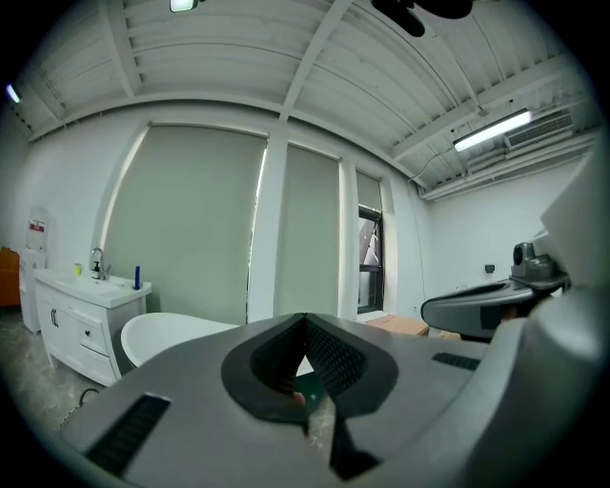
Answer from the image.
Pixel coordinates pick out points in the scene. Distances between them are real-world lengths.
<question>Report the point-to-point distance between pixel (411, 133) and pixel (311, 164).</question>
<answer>5.2ft</answer>
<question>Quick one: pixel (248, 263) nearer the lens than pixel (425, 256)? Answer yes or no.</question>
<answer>Yes</answer>
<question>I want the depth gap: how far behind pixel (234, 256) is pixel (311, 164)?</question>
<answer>1.5ft</answer>
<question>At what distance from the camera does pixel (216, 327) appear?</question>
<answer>3.0ft</answer>
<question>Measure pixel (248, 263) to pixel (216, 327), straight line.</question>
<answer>2.0ft</answer>
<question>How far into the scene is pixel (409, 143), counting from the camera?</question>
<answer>5.1ft</answer>
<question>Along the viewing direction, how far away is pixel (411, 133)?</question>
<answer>4.9ft</answer>
